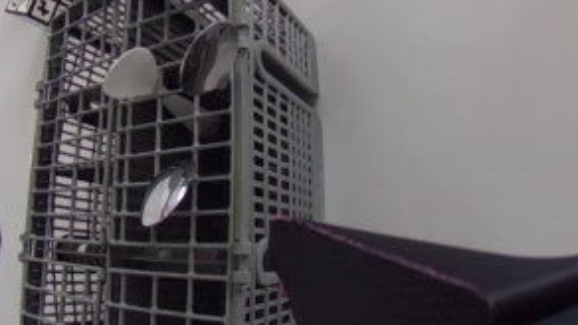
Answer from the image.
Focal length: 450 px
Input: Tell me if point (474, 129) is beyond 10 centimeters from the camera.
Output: Yes
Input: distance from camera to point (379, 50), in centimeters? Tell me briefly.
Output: In this image, the depth of point (379, 50) is roughly 29.5 centimeters.
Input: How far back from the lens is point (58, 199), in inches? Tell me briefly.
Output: Relative to the camera, point (58, 199) sits at a depth of 9.2 inches.
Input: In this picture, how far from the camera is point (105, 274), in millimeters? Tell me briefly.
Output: Relative to the camera, point (105, 274) sits at a depth of 200 millimeters.
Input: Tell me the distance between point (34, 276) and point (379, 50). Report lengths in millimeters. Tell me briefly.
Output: Straight-line distance, point (34, 276) to point (379, 50): 260 millimeters.
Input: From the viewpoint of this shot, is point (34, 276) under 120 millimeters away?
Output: No
